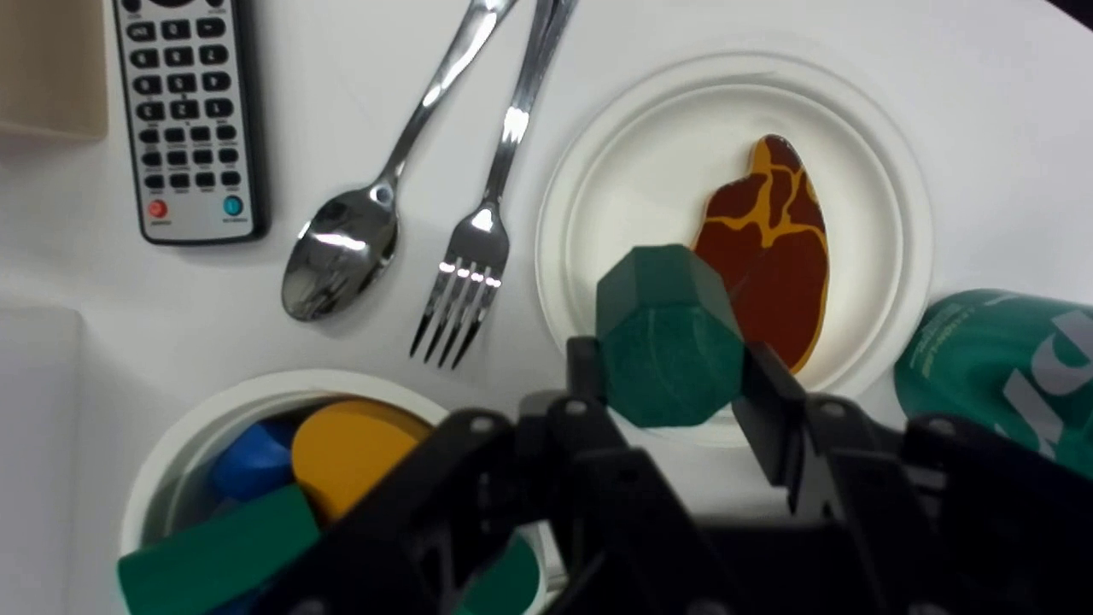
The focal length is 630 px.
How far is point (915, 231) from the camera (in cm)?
23.8
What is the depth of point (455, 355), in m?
0.263
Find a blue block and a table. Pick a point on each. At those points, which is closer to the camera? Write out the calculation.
Blue block: at (255, 461), depth: about 23.2 cm
Table: at (329, 111), depth: about 25.7 cm
Depths: 23.2 < 25.7
Closer: blue block
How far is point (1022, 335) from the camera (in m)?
0.189
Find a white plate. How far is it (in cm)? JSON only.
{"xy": [632, 172], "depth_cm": 24.8}
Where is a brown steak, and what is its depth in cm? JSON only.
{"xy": [768, 255], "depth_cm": 23.9}
